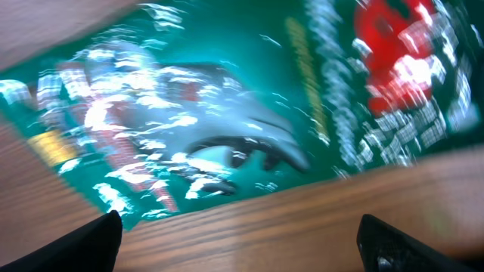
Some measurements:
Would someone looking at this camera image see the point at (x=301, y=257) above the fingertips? no
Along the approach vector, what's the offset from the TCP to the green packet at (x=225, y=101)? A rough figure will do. approx. 6 cm
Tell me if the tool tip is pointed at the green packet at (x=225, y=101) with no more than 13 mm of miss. no
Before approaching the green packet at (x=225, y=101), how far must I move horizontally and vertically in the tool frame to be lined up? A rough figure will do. 1 cm to the left, 3 cm up
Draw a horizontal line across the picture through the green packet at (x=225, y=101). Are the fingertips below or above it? below
